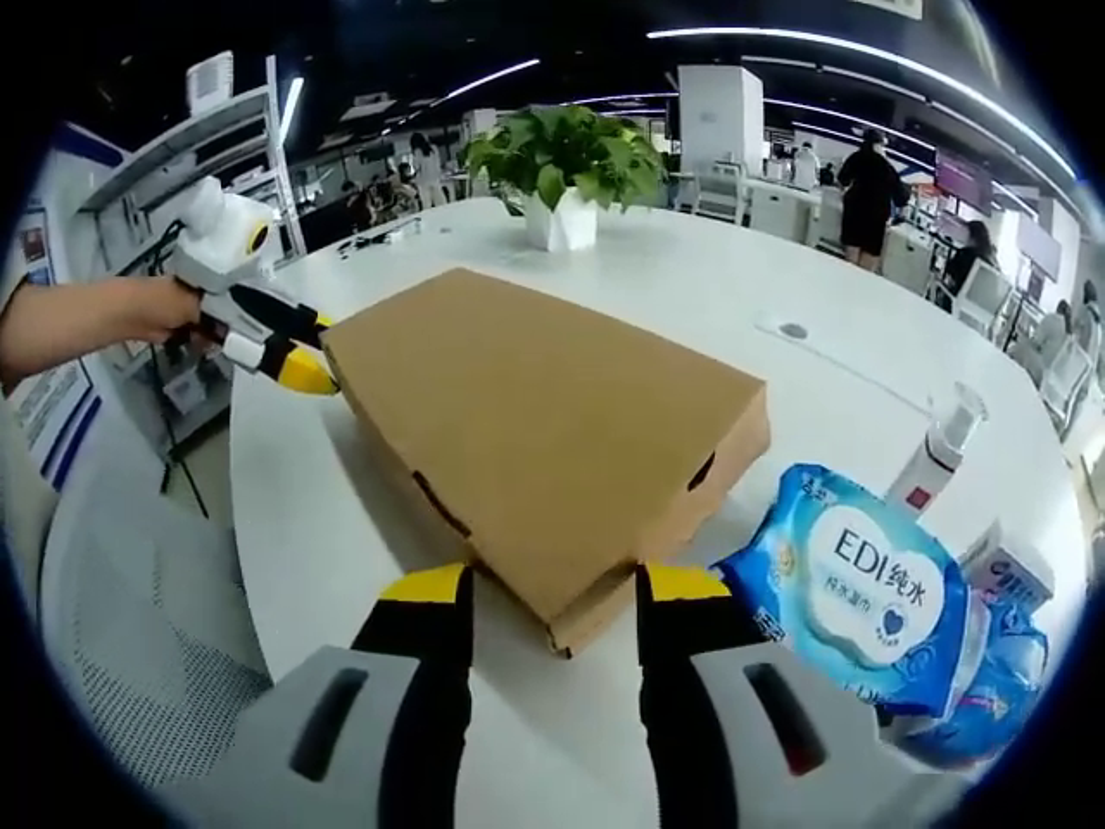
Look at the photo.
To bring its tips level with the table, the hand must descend 7 centimetres.
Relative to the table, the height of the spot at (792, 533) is 4 centimetres.
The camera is 20 centimetres above the table.
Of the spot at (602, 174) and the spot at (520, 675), the spot at (602, 174) is higher.
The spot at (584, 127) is 24 centimetres above the table.
